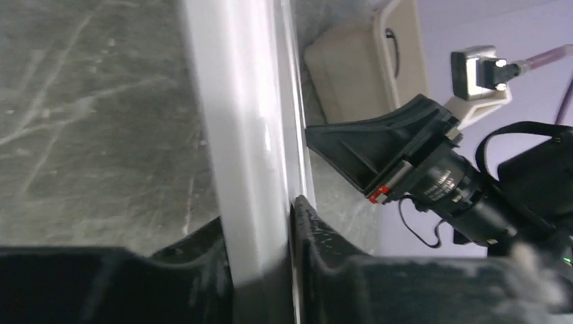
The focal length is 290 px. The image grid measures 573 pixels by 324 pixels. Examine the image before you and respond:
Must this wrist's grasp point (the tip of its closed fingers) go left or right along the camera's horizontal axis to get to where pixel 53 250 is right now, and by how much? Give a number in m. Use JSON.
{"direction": "left", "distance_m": 0.021}

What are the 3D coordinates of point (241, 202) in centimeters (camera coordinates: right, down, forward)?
(-1.2, 1.0, 7.7)

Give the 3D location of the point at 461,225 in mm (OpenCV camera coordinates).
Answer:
(162, 57, 266)

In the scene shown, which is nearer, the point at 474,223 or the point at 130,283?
the point at 130,283

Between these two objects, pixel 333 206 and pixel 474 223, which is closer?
pixel 474 223

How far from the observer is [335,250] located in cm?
7.7

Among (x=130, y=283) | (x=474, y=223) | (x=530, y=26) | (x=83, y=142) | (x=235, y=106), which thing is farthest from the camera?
(x=530, y=26)

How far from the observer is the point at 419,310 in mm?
30

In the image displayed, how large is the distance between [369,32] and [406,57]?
224mm

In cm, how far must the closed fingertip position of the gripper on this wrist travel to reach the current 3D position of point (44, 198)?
18.4

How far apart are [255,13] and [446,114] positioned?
0.22 m

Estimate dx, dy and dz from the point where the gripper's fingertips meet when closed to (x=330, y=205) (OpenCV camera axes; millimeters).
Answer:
(94, 64, 421)

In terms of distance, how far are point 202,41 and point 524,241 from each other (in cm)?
30.9

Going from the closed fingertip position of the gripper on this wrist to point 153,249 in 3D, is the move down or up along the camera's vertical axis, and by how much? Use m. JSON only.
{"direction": "down", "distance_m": 0.067}

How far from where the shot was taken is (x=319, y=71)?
18.85 inches

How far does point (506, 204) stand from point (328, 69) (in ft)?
1.01

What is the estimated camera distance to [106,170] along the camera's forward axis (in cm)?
25.2

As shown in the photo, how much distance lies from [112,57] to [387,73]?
334mm

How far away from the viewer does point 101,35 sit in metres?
0.25

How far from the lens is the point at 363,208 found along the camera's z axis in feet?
2.28

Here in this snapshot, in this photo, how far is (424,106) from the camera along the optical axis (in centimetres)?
24.6

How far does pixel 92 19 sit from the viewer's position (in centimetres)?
24.3

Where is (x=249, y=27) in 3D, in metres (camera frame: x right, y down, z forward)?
(-0.009, -0.033, 0.070)

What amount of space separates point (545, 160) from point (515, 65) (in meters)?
0.08

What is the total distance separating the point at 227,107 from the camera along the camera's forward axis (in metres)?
0.07

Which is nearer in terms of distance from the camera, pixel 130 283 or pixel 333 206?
pixel 130 283

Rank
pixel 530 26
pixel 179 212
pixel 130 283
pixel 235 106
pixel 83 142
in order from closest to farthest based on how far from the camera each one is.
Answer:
pixel 130 283
pixel 235 106
pixel 83 142
pixel 179 212
pixel 530 26
